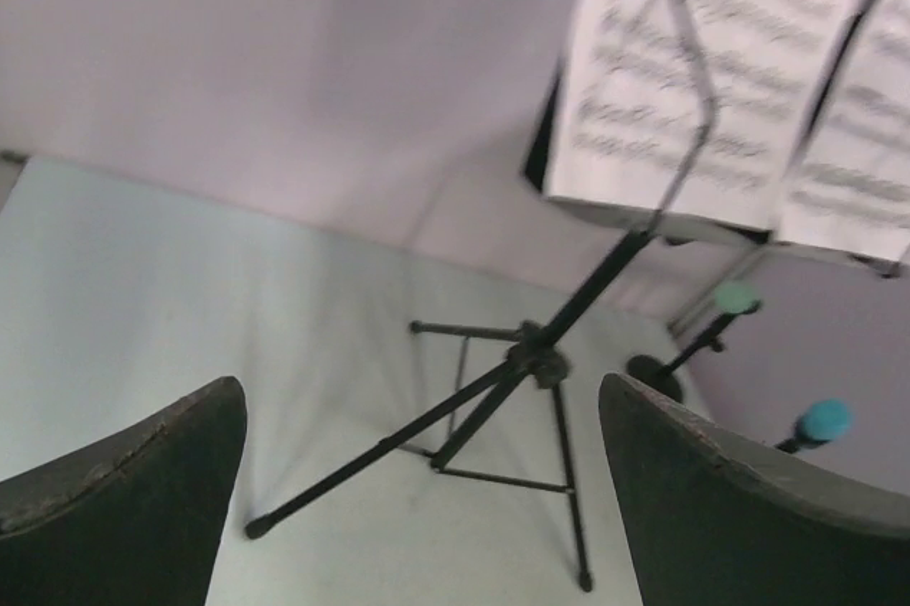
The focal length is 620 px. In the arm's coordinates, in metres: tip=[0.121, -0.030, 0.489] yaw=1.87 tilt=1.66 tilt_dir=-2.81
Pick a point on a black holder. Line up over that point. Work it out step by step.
Black holder: pixel (534, 359)
Where the gripper would land: below the picture
Offset right in the picture ≈ 0.223 m
Offset up in the picture ≈ 0.276 m
Picture right, in the arm's axes = (cos(yaw), sin(yaw)) = (cos(1.87), sin(1.87)) = (-0.295, 0.956)
Picture up, in the arm's axes = (-sin(yaw), cos(yaw)) = (-0.956, -0.295)
Move = offset right × picture right + offset up × picture up = 0.223 × (-0.295, 0.956) + 0.276 × (-0.956, -0.295) = (-0.330, 0.132) m
Goal = tip + move = (0.121, -0.030) + (-0.330, 0.132) = (-0.209, 0.102) m
Distance to move = √((-0.330)² + 0.132²) = 0.355 m
Lined up before moving (within 0.02 m)? 0.355 ≥ 0.02, so no
